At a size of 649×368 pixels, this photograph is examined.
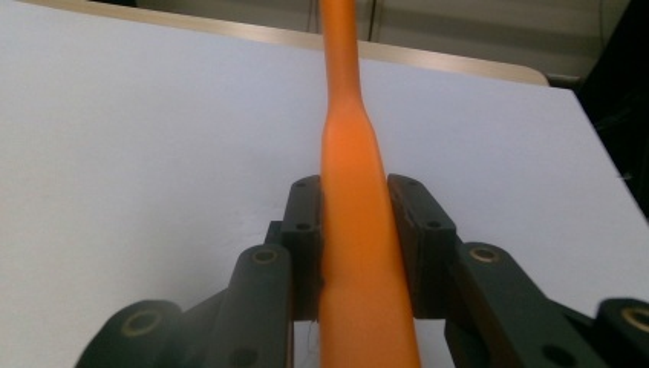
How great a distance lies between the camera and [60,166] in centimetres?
20.7

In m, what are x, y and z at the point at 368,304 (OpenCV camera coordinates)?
(0.010, 0.027, 0.073)

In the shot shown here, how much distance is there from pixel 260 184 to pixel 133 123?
11.9 centimetres

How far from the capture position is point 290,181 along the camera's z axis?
207 mm

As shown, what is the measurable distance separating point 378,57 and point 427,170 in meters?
0.225

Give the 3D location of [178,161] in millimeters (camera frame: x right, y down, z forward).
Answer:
(-94, -14, 215)

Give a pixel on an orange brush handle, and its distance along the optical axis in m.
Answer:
[355, 230], 0.087 m

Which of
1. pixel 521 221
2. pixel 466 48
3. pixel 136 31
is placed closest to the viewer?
pixel 521 221

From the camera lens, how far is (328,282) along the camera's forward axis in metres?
0.079

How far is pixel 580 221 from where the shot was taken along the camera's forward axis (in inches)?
7.56

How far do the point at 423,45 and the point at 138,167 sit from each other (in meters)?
1.355

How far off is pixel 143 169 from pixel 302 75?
165mm

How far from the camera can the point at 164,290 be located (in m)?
0.151

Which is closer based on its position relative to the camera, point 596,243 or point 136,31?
point 596,243

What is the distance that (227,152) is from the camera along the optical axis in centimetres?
22.5

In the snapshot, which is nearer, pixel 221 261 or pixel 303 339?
pixel 303 339

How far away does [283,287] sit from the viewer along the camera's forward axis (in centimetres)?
6.1

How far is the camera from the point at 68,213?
0.180m
